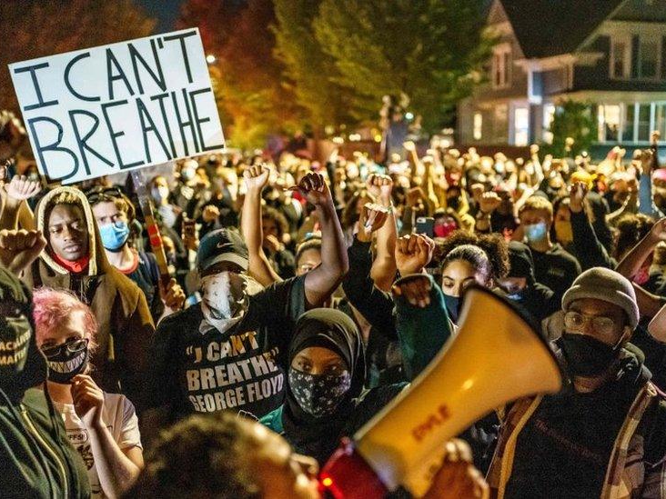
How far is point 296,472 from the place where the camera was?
1827 mm

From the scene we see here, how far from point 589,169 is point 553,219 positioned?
25.4 ft

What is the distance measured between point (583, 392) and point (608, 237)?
16.8 feet

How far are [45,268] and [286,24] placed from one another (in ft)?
144

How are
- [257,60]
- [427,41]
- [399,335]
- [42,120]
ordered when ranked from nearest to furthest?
[399,335] → [42,120] → [427,41] → [257,60]

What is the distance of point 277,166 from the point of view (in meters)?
33.1

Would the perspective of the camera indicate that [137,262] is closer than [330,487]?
No

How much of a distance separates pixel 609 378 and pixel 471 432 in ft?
2.09

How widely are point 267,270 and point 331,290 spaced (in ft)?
4.22

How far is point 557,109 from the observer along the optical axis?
123 feet

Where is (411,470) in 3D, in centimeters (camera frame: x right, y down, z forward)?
(17, 47, 188)

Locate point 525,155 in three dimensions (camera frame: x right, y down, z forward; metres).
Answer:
(8.01, -3.90, 37.18)

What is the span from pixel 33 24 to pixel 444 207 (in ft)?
80.8

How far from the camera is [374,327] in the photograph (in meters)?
4.48

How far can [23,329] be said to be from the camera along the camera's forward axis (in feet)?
8.86

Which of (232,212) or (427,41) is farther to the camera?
(427,41)

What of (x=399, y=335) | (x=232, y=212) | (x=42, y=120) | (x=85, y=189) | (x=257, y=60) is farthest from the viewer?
(x=257, y=60)

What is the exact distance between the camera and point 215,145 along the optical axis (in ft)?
19.1

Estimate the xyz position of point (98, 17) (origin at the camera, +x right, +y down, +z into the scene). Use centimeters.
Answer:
(-945, -936, 3640)

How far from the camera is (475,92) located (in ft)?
162

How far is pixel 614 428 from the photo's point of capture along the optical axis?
121 inches

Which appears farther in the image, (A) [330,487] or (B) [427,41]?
(B) [427,41]

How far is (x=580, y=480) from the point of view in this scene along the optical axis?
10.1 ft
